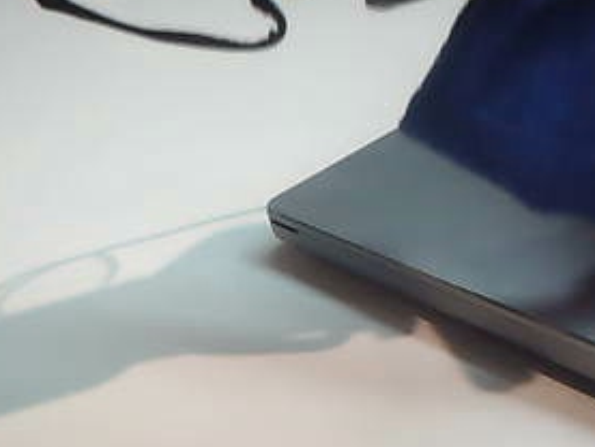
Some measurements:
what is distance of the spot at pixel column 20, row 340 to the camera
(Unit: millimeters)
417 mm

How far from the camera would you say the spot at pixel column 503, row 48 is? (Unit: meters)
0.303 m

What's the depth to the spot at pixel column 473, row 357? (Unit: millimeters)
346 mm

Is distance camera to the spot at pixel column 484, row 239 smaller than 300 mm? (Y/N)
N

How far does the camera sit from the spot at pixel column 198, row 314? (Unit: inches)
15.9 in

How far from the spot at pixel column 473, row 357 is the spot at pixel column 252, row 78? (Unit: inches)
13.2 in

